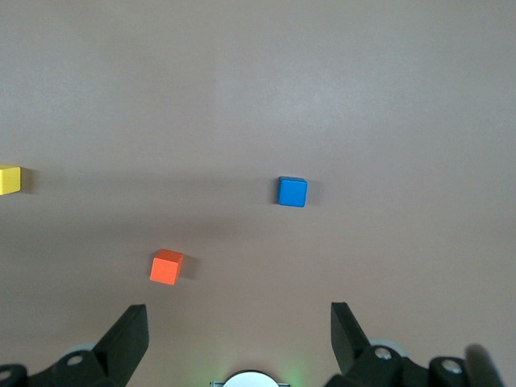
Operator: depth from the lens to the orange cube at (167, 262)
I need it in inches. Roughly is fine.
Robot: Its depth is about 24 inches.
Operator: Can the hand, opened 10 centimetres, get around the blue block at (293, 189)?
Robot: yes
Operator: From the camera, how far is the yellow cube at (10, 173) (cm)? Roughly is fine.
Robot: About 60 centimetres from the camera.
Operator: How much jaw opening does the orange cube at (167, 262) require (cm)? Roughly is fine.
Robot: About 6 centimetres.
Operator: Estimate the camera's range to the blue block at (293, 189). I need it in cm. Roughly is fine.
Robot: Looks like 59 centimetres.
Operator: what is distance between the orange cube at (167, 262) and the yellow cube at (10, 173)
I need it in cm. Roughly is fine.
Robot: I get 35 centimetres.
